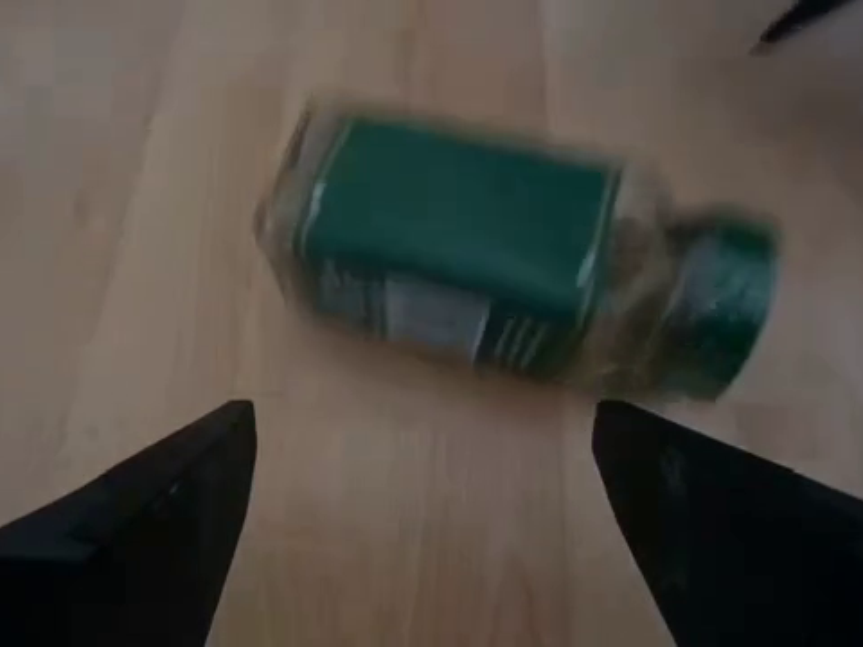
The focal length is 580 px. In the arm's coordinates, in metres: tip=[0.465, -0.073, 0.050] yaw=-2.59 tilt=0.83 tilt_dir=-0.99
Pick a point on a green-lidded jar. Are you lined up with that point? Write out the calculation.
Green-lidded jar: pixel (497, 248)
Going straight down, the gripper lands at: (421, 481)
Error right in the picture: about 0.016 m
Error up in the picture: about 0.038 m
Picture right, in the arm's axes = (cos(yaw), sin(yaw)) = (cos(-2.59), sin(-2.59)) = (-0.852, -0.524)
Picture up, in the arm's axes = (-sin(yaw), cos(yaw)) = (0.524, -0.852)
Move = error right * picture right + error up * picture up = 0.016 * (-0.852, -0.524) + 0.038 * (0.524, -0.852) = (0.006, -0.041) m
New position = tip + move = (0.465, -0.073) + (0.006, -0.041) = (0.471, -0.114) m
Distance to move = sqrt(0.006^2 + (-0.041)^2) = 0.041 m
Lined up (within 0.02 m)? 0.041 >= 0.02, so no
